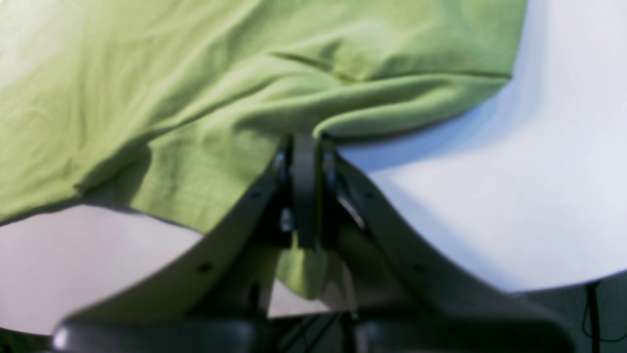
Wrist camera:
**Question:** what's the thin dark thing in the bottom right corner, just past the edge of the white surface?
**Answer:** It looks like a black cable.

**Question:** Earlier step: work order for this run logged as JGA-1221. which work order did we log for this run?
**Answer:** The work order logged was JGA-1221.

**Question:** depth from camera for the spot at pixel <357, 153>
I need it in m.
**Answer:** 0.116

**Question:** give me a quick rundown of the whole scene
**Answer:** A crumpled light green cloth is spread over a white surface, with folds running across it. Dark gripper fingers reach in from the bottom and meet at the cloth near the middle of the view. Past the near edge of the surface it's dark, with some black cable showing.

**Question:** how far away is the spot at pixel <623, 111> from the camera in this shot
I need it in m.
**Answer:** 0.093

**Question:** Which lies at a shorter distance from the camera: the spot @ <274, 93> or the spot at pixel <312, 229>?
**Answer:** spot at pixel <312, 229>

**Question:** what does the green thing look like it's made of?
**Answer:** It looks like soft, thin fabric.

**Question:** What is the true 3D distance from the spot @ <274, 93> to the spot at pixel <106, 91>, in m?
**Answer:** 0.132

